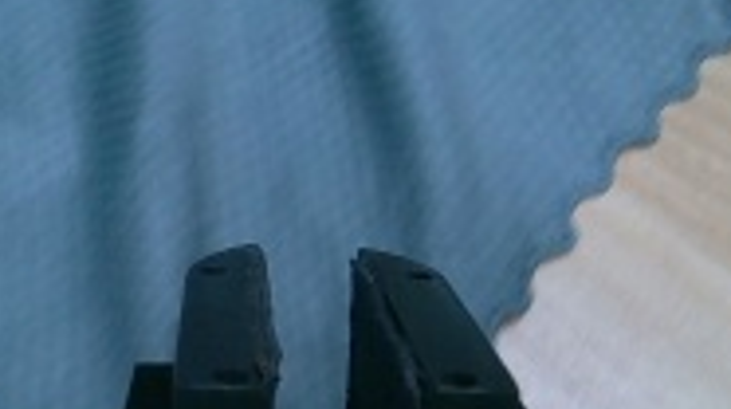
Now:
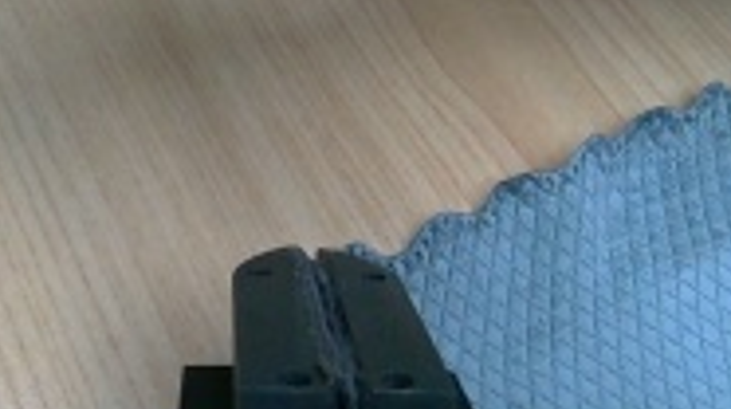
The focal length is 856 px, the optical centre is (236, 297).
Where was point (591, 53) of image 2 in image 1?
out of view
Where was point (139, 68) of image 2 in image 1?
out of view
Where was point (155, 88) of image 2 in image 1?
out of view
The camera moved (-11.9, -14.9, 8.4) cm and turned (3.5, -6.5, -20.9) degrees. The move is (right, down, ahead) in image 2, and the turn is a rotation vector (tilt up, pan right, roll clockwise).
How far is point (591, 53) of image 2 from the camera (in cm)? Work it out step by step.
In image 1: out of view, so can't triangulate
Depth by eye ~ 14.5 cm
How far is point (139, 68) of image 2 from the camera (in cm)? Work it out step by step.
In image 1: out of view, so can't triangulate
Depth by eye ~ 13.8 cm
